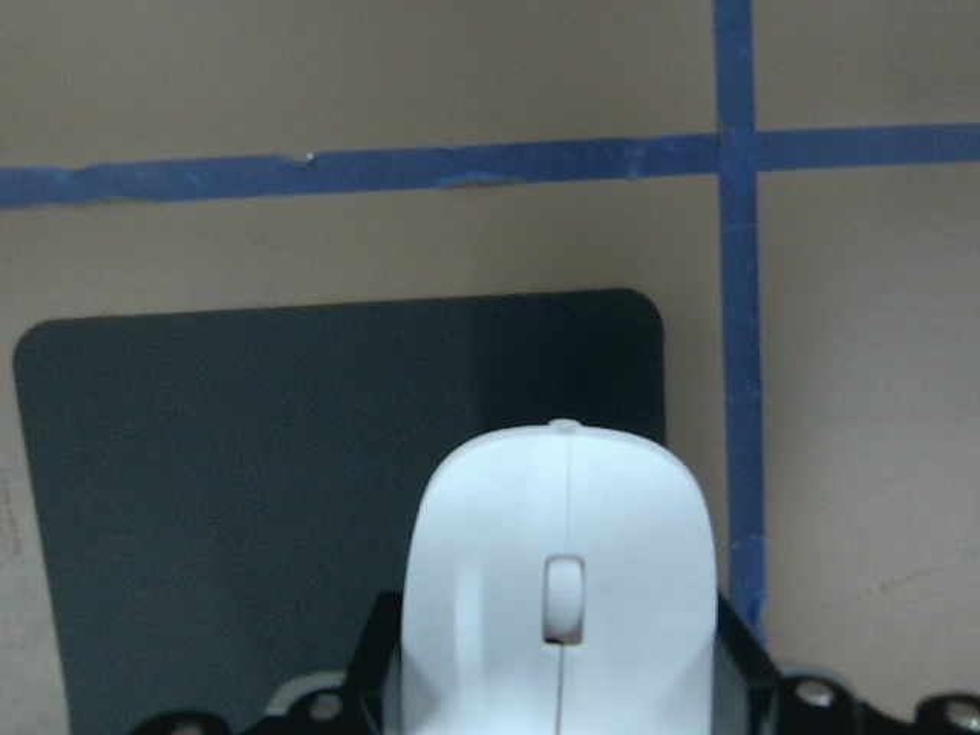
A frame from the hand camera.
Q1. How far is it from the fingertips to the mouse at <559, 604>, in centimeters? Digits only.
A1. 2.7

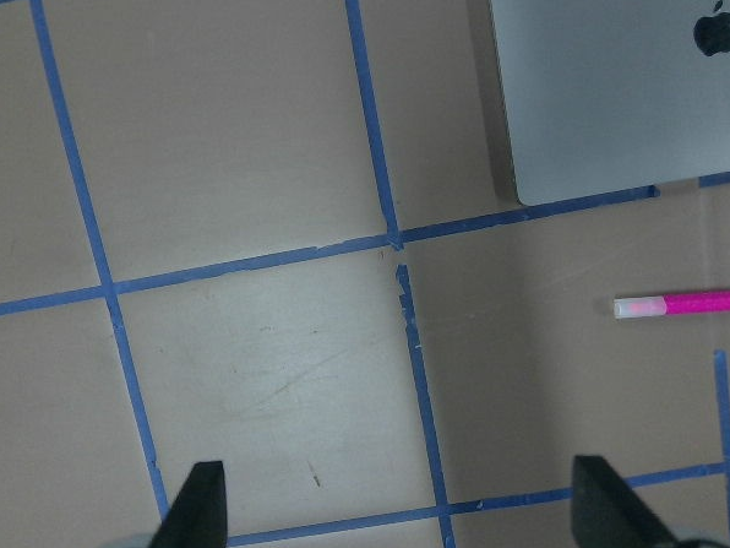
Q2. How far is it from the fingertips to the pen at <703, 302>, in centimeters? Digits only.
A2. 38.4

